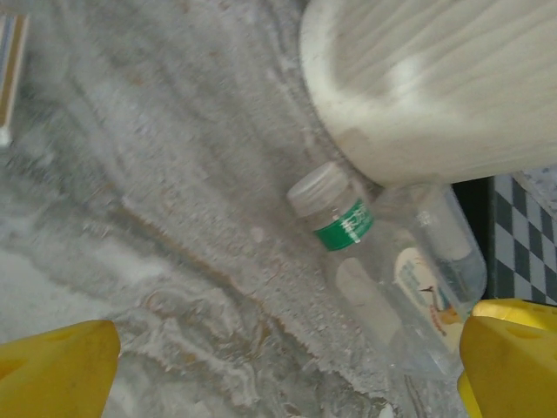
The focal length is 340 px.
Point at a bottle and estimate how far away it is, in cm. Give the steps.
Pixel: (384, 276)
Edges: (338, 166), (434, 376)
Span in pixels = sqrt((434 - 338)^2 + (376 - 166)^2) = 231 px
Actual span: about 15.1 cm
Depth = focal length * actual span / span in pixels = 340 * 15.1 / 231 = 22.2 cm
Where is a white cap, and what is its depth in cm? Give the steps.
Pixel: (322, 186)
Edges: (294, 207), (342, 171)
Span in pixels = sqrt((342 - 294)^2 + (207 - 171)^2) = 60 px
Actual span: about 4.0 cm
Depth = focal length * actual span / span in pixels = 340 * 4.0 / 60 = 22.7 cm
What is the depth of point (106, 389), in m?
0.089
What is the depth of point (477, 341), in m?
0.085
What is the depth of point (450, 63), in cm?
19.5
